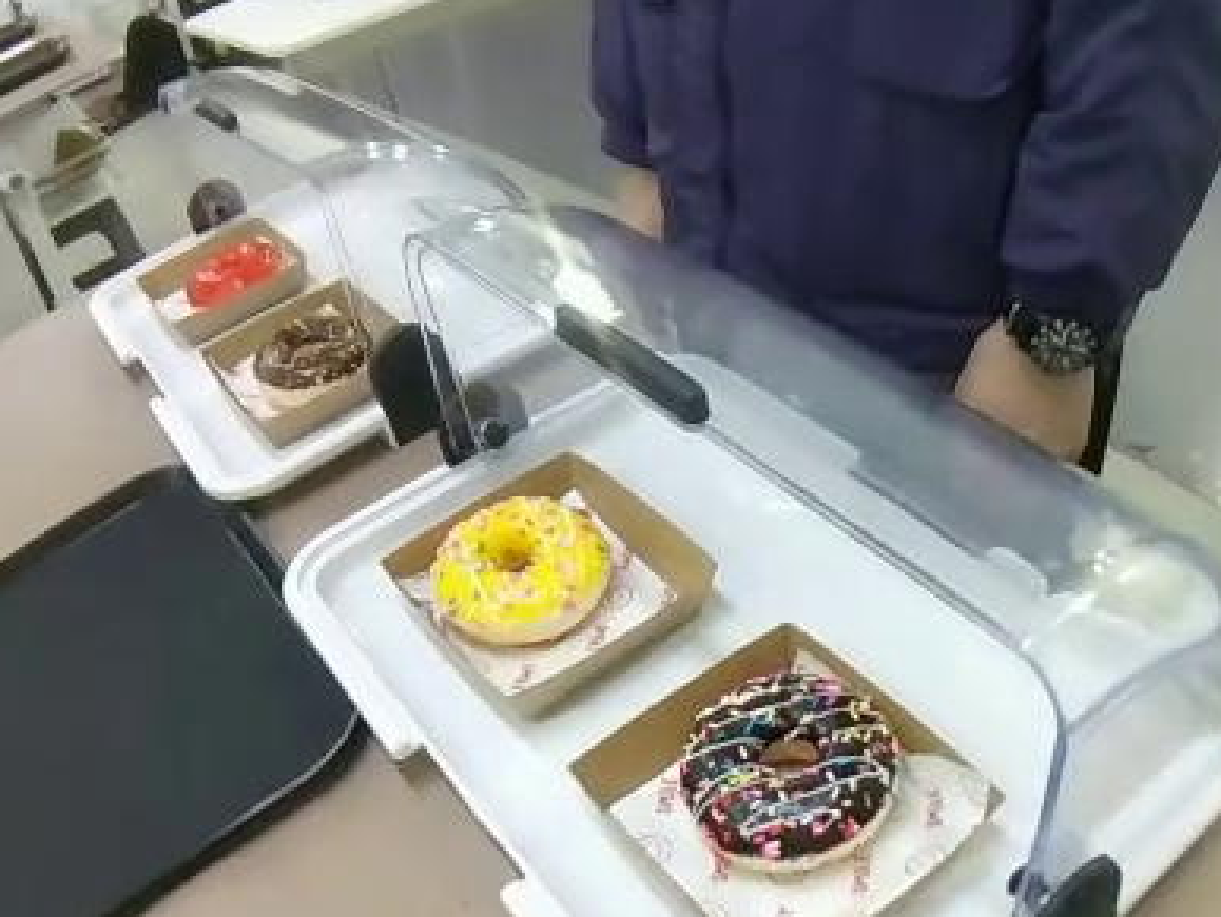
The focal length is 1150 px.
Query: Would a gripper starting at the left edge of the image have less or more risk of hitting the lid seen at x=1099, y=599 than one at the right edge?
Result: Less.
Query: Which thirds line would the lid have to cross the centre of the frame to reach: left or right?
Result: Left.
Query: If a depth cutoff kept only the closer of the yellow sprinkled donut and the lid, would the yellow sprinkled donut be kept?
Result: No.
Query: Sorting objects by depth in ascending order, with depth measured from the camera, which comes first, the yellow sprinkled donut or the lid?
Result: The lid.
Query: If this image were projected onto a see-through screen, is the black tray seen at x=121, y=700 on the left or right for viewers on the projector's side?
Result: Left.
